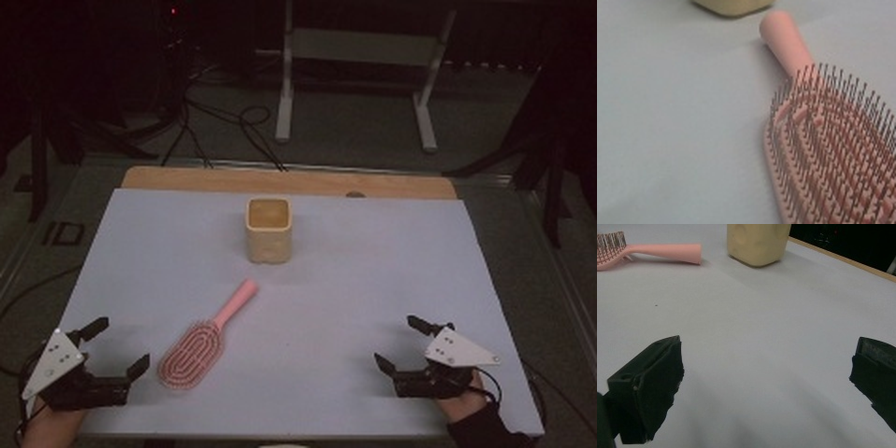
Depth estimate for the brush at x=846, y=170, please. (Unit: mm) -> The brush at x=846, y=170 sits about 189 millimeters away.
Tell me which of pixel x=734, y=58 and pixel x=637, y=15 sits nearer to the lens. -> Pixel x=734, y=58 is closer.
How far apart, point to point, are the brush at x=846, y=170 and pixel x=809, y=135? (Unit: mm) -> I'd say 28 millimeters.
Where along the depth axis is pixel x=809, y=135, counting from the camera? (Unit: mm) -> It's 204 millimeters away.
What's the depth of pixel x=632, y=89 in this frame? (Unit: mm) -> The depth is 245 millimeters.
